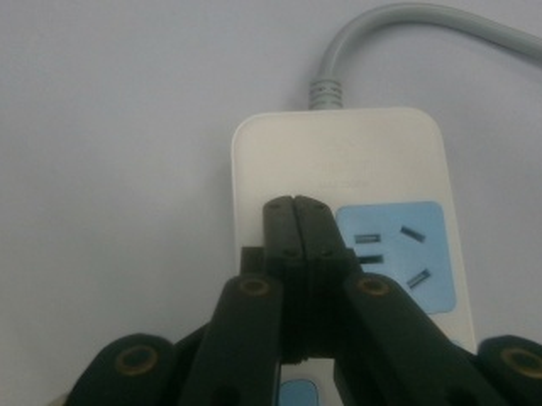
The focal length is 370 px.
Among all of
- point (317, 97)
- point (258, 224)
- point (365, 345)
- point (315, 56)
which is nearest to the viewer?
point (365, 345)

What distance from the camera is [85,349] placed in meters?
0.132

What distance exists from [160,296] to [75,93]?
91 mm

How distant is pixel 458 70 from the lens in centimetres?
16.4

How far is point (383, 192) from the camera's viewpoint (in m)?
0.120

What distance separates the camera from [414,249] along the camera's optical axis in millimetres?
116

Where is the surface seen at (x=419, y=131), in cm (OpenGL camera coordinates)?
(5.0, 2.4, -12.5)

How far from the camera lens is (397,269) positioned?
11.5cm

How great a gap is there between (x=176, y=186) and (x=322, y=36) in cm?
9.2

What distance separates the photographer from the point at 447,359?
5.3cm

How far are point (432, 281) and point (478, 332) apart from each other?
0.049 meters

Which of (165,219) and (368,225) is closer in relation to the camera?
(368,225)

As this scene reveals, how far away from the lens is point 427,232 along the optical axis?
0.386 feet

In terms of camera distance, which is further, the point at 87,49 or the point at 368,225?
the point at 87,49

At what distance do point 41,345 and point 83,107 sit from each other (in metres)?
0.094

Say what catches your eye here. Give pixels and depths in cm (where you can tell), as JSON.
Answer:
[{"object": "power strip", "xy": [351, 159], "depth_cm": 12.2}, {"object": "cable", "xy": [447, 17]}, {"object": "blue socket panel", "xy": [400, 254], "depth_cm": 11.6}]

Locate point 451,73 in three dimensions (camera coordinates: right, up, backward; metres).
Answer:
(0.079, 0.057, -0.164)

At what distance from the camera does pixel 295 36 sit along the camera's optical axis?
0.162 metres
